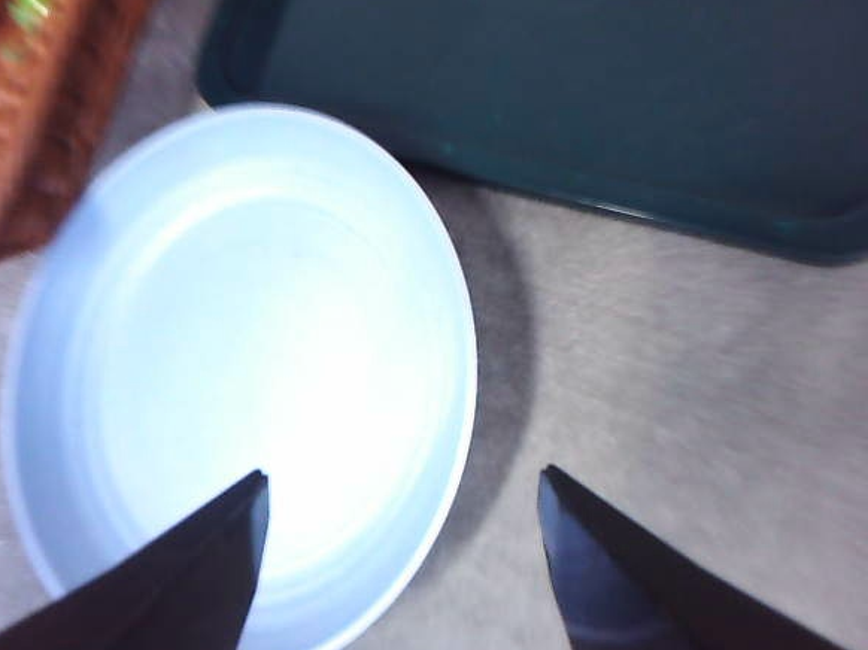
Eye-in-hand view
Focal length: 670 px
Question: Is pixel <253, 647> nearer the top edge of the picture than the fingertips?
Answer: no

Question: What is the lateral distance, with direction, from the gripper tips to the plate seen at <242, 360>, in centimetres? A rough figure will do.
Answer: left 6

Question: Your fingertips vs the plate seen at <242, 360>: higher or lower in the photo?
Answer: lower

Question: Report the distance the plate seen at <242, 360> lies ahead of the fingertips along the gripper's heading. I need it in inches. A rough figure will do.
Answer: 5

